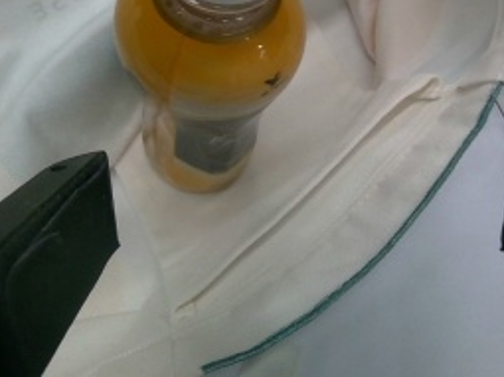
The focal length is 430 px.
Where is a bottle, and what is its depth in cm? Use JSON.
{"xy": [210, 16], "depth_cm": 10.9}
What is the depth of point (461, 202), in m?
0.266
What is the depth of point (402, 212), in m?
0.148
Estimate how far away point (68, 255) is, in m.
0.075
